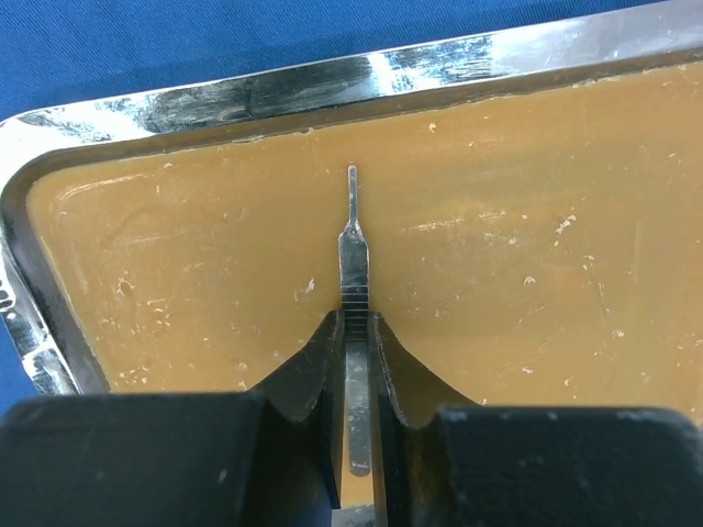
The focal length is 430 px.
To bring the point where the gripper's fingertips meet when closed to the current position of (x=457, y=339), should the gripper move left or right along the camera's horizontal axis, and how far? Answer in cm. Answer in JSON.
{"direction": "right", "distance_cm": 3.7}

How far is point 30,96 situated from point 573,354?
196 millimetres

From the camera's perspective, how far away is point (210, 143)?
12.4 cm

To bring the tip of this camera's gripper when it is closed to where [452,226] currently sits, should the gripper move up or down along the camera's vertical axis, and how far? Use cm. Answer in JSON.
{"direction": "up", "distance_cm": 3.2}

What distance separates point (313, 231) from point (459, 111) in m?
0.057

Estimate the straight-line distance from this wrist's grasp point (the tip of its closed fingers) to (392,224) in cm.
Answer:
3.6

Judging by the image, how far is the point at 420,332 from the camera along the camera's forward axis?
0.506 feet

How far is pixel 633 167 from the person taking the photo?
0.136 metres

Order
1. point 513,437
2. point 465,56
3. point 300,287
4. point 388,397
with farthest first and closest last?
point 300,287 → point 465,56 → point 388,397 → point 513,437

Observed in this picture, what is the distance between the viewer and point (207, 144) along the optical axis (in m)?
0.125

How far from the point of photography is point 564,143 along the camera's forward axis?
132 mm

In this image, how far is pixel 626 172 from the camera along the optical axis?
13.6cm

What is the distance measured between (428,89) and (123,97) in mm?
81

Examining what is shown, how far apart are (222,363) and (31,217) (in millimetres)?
75

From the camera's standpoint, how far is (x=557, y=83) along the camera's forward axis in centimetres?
12.4

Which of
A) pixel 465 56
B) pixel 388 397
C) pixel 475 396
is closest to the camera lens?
pixel 388 397

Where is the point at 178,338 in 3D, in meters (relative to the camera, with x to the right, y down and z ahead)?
(-0.063, 0.024, 0.150)

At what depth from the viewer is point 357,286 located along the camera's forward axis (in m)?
0.145

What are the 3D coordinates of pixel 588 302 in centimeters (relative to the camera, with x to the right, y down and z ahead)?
(8.1, 1.1, 15.3)

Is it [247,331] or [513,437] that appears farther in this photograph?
[247,331]

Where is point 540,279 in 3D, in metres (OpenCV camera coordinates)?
(0.062, 0.003, 0.149)

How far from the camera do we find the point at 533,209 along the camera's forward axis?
139mm

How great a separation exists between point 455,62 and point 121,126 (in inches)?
3.57

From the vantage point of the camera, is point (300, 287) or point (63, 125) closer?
point (63, 125)

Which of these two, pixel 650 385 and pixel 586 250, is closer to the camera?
pixel 586 250

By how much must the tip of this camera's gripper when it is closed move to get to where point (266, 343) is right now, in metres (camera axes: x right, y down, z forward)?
(-0.032, 0.008, 0.003)

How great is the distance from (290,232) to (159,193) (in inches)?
1.60
